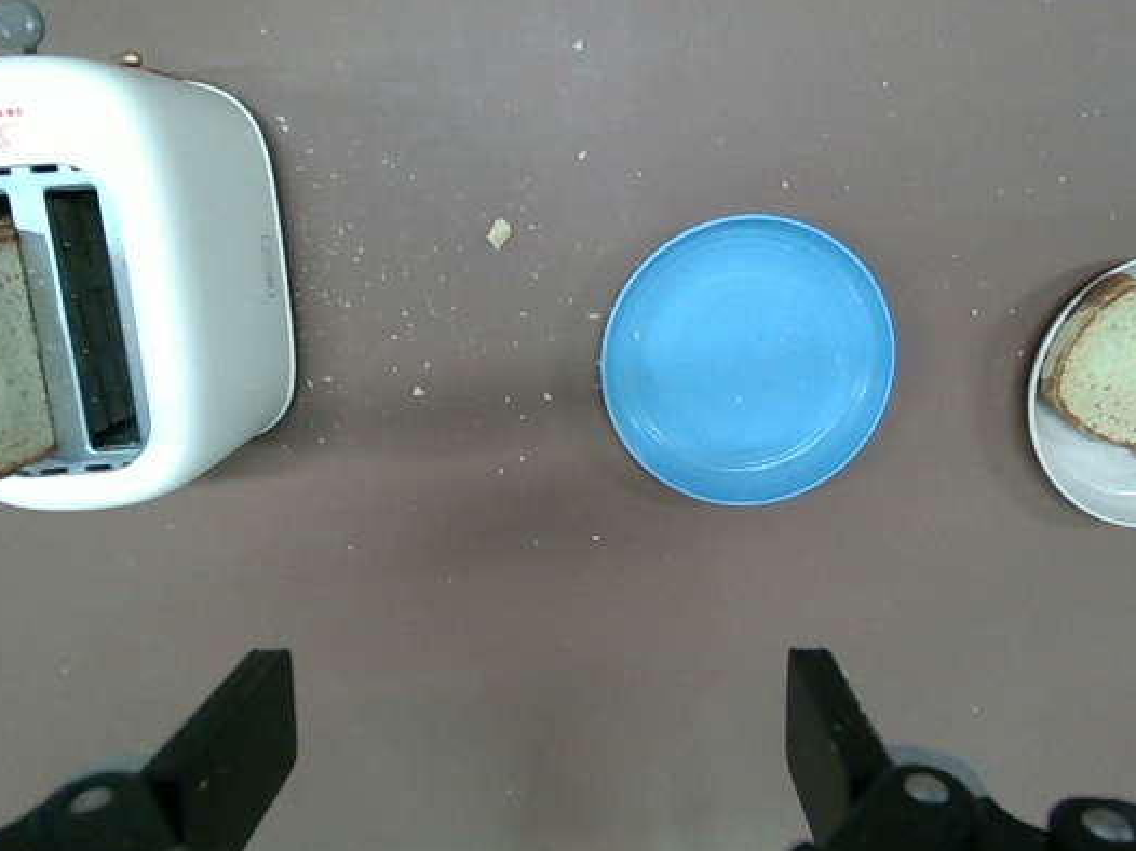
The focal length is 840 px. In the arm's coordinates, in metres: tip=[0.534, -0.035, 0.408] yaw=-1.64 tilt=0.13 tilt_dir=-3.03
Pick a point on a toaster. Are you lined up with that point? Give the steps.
Toaster: at (130, 173)
Spot straight below the gripper: (566, 312)
Gap right in the image ≈ -0.201 m
Gap up in the image ≈ 0.098 m
Image right, in the arm's axes = (cos(yaw), sin(yaw)) = (cos(-1.64), sin(-1.64)) = (-0.069, -0.998)
Image up, in the arm's axes = (-sin(yaw), cos(yaw)) = (0.998, -0.069)
Move = gap right * image right + gap up * image up = -0.201 * (-0.069, -0.998) + 0.098 * (0.998, -0.069) = (0.112, 0.194) m
Goal = tip + move = (0.534, -0.035) + (0.112, 0.194) = (0.646, 0.159) m
Length of the move = sqrt(0.112^2 + 0.194^2) = 0.224 m
Lined up (within 0.02 m)? 0.224 >= 0.02, so no
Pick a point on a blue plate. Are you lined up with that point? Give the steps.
Blue plate: at (750, 346)
Spot straight below the gripper: (566, 312)
Gap right in the image ≈ 0.127 m
Gap up in the image ≈ -0.025 m
Image right, in the arm's axes = (cos(yaw), sin(yaw)) = (cos(-1.64), sin(-1.64)) = (-0.069, -0.998)
Image up, in the arm's axes = (-sin(yaw), cos(yaw)) = (0.998, -0.069)
Move = gap right * image right + gap up * image up = 0.127 * (-0.069, -0.998) + (-0.025) * (0.998, -0.069) = (-0.034, -0.125) m
Goal = tip + move = (0.534, -0.035) + (-0.034, -0.125) = (0.500, -0.160) m
Length of the move = sqrt((-0.034)^2 + (-0.125)^2) = 0.130 m
Lined up (within 0.02 m)? 0.130 >= 0.02, so no
